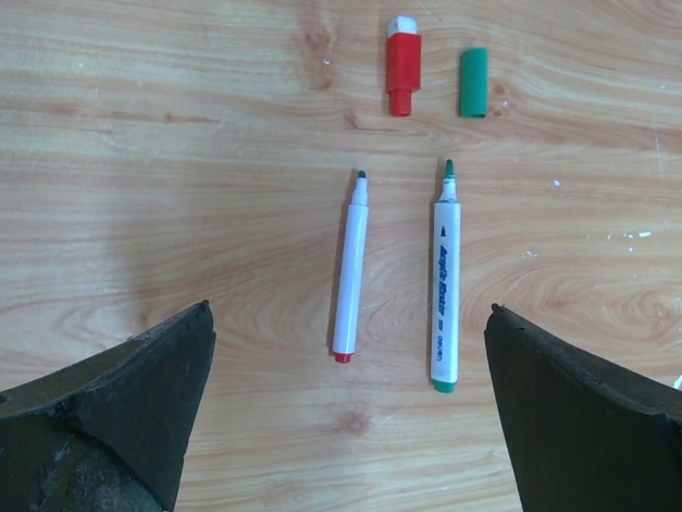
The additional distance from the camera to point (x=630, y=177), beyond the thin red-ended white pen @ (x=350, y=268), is 4.7 centimetres.
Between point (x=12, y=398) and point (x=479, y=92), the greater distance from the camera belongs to point (x=479, y=92).
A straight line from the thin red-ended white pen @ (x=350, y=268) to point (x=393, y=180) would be 4.6 centimetres long.
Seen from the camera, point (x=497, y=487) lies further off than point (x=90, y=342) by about 6.4 centimetres.
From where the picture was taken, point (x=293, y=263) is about 21.0 centimetres away.
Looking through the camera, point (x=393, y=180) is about 21.9 centimetres away.
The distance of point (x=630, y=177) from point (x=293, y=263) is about 19.6 centimetres.
